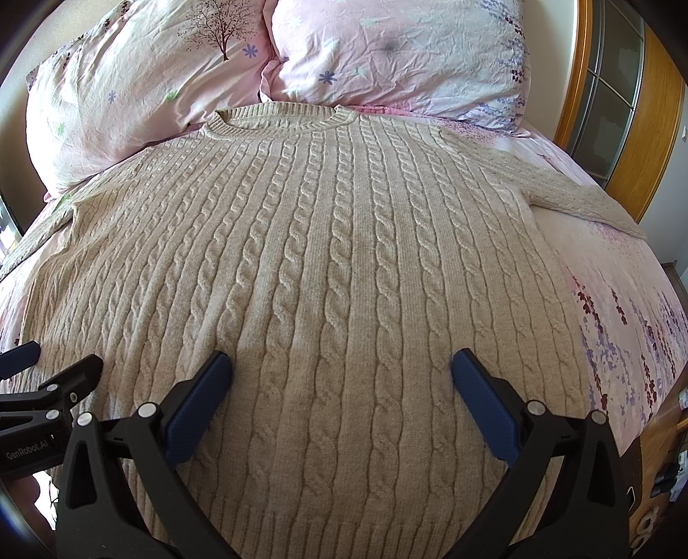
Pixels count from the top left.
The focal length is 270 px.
From the camera, how far is the sweater located at (344, 267)?
Answer:
Approximately 14.8 centimetres.
From the camera, how far is pixel (285, 267)?
Answer:
Approximately 14.6 centimetres.
From the camera, how far is pixel (299, 341)?
Answer:
Approximately 12.0 centimetres.
From the camera, how far is pixel (464, 296)?
Answer:
Approximately 13.5 centimetres.
From the camera, how far is pixel (299, 450)?
Answer:
Approximately 9.0 centimetres.
